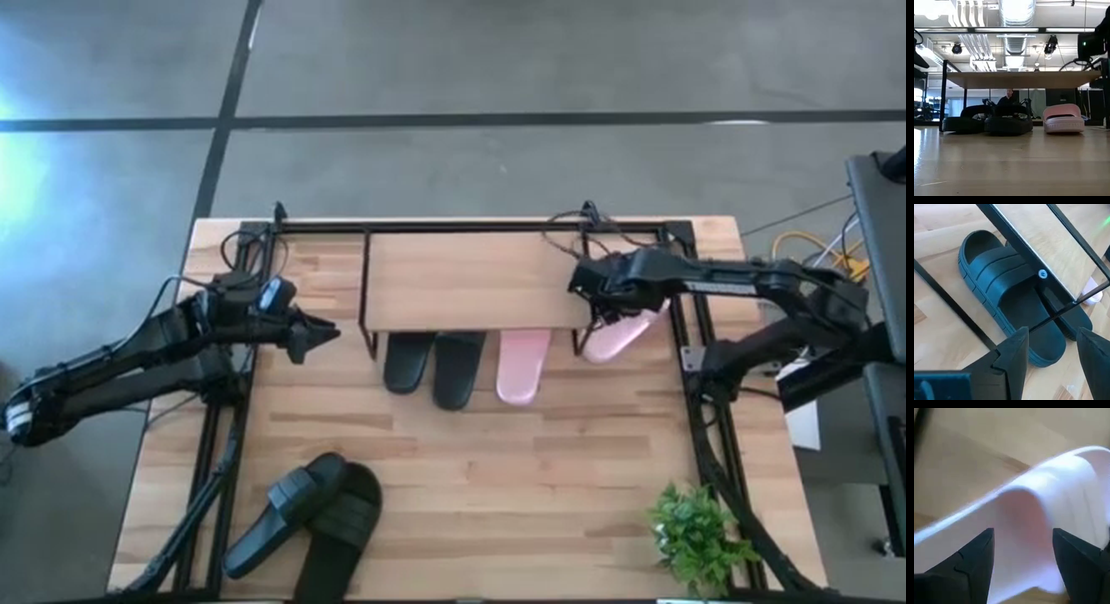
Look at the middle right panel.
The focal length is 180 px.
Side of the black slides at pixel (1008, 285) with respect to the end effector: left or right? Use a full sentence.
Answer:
In this image, the black slides at pixel (1008, 285) sits on the gripper's left.
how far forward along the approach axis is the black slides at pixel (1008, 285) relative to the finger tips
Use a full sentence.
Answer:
Moving straight along its axis, the tool tip reaches the level of the black slides at pixel (1008, 285) after 14.3 centimeters.
